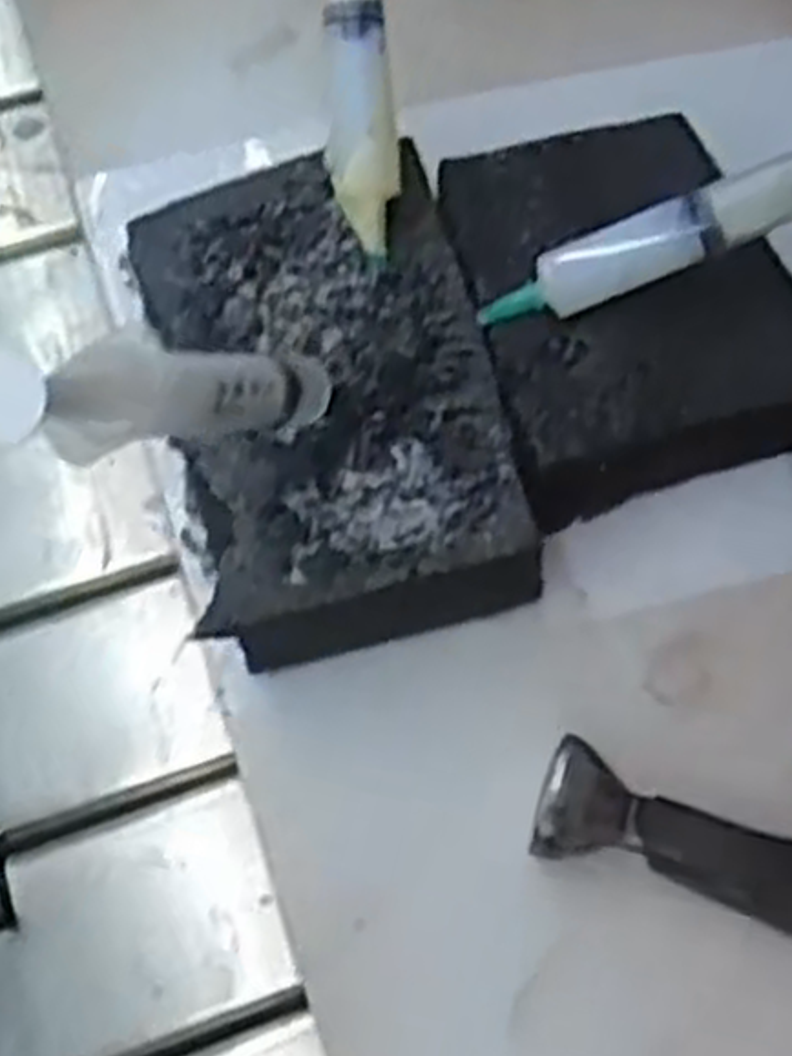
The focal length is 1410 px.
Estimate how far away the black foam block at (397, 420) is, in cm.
36.1
